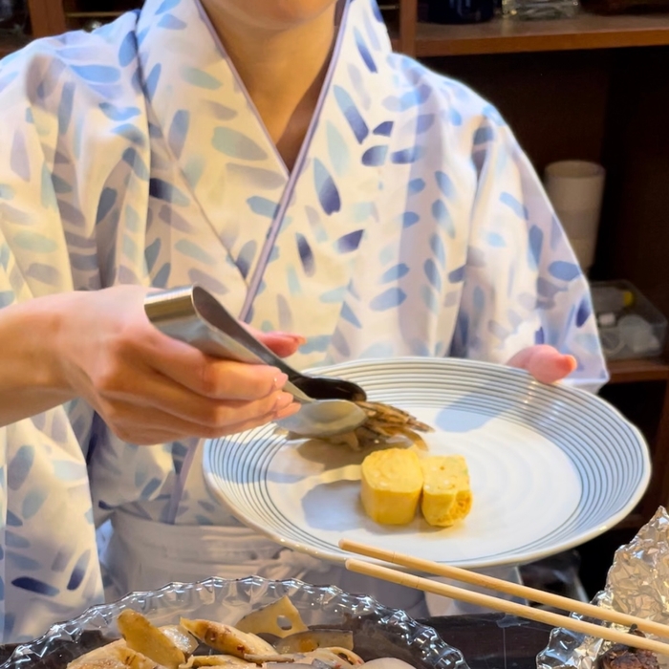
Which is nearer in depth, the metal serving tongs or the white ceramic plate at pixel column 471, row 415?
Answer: The metal serving tongs
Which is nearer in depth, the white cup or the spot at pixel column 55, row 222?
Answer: The spot at pixel column 55, row 222
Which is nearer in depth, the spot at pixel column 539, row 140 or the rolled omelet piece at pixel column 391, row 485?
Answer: The rolled omelet piece at pixel column 391, row 485
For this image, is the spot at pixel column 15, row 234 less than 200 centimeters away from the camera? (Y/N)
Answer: Y
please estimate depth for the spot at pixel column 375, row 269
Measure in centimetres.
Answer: 85 centimeters
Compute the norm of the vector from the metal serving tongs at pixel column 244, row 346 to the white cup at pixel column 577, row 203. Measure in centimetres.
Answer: 74 centimeters
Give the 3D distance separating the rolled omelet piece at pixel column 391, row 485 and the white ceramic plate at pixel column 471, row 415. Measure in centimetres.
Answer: 12 centimeters
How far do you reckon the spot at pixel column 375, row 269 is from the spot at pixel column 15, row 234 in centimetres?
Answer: 24 centimeters
